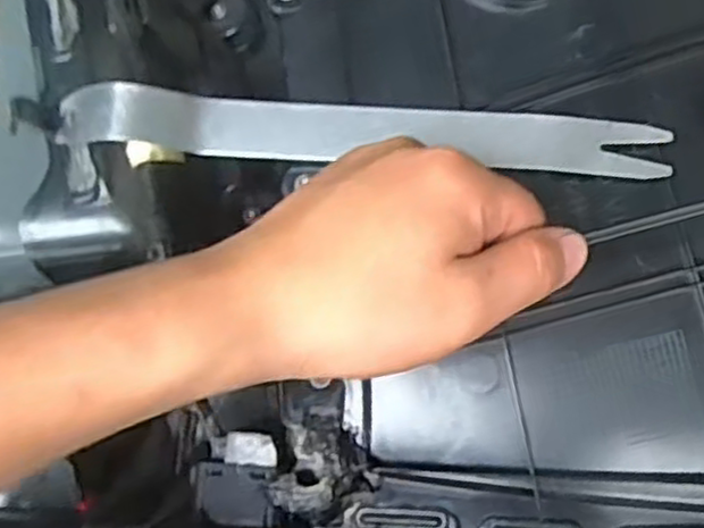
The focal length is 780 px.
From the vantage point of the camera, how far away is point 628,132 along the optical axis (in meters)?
0.294

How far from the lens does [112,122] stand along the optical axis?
0.321 m

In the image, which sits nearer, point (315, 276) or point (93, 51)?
point (315, 276)

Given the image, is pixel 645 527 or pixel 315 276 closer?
pixel 315 276

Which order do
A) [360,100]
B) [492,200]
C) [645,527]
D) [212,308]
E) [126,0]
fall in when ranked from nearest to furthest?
[212,308], [492,200], [645,527], [360,100], [126,0]

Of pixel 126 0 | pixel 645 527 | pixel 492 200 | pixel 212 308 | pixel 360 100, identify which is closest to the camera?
pixel 212 308

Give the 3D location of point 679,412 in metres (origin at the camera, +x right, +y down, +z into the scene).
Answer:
(0.131, 0.060, 0.287)

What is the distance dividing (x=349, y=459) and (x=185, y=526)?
6.8 centimetres

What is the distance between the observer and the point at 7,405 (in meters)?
0.205

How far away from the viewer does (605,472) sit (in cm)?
28.9

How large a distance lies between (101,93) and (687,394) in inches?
10.10

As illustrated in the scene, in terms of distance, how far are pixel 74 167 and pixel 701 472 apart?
0.274 meters

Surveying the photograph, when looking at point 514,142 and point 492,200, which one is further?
point 514,142

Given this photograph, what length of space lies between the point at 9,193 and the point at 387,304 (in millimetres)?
189

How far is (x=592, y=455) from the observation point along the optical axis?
0.950 feet

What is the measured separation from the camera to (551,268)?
0.808 ft

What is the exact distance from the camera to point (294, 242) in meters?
0.231

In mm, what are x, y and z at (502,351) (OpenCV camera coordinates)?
(59, 34, 293)

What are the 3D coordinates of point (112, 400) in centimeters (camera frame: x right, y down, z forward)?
(-5.7, 3.5, 21.3)

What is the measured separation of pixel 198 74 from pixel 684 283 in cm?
23.8

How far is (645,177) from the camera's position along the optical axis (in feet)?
0.947

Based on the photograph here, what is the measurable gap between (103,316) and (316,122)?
132mm

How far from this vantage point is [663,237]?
28.9 centimetres
